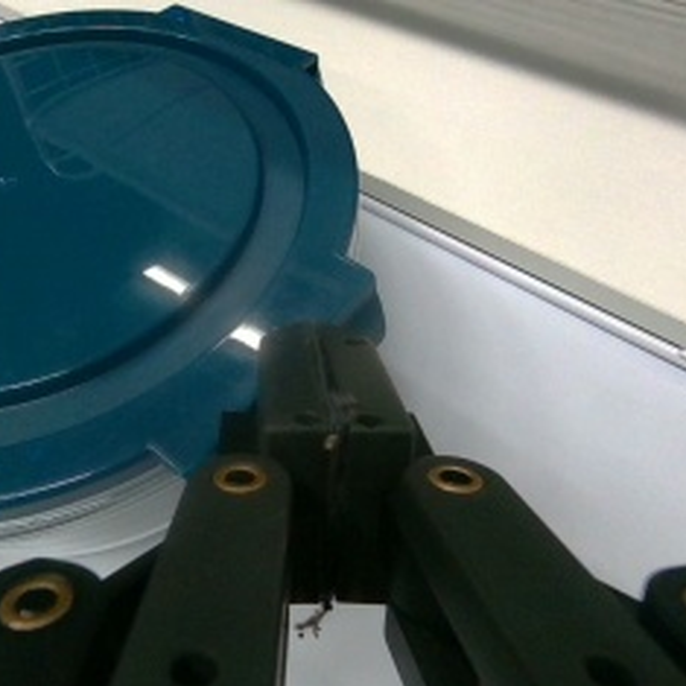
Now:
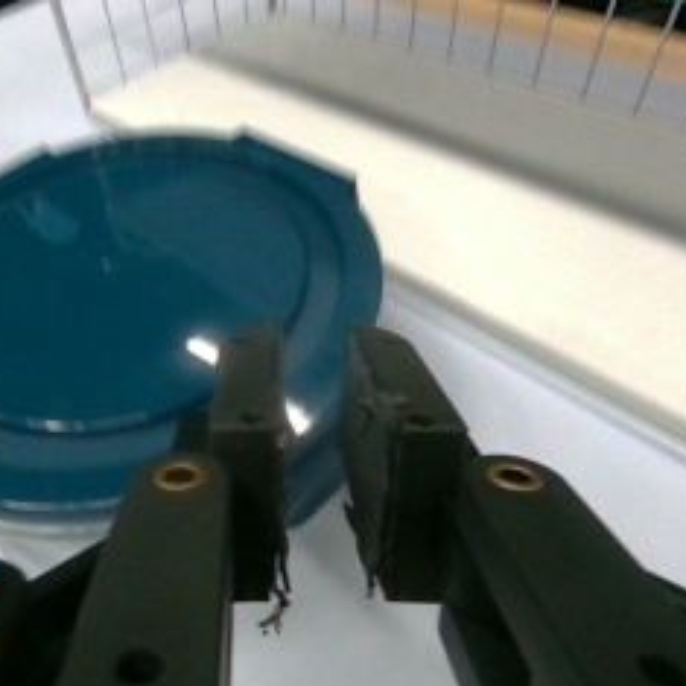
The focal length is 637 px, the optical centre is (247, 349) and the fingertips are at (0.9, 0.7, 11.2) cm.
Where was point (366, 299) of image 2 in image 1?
[336, 212]
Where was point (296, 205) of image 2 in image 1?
[245, 94]
